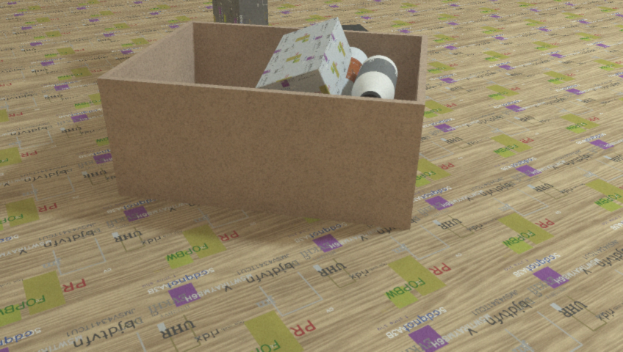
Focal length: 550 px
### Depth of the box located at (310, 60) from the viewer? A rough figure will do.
~0.68 metres

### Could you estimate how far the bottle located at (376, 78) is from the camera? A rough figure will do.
~0.69 metres

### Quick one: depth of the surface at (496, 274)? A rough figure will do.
~0.62 metres

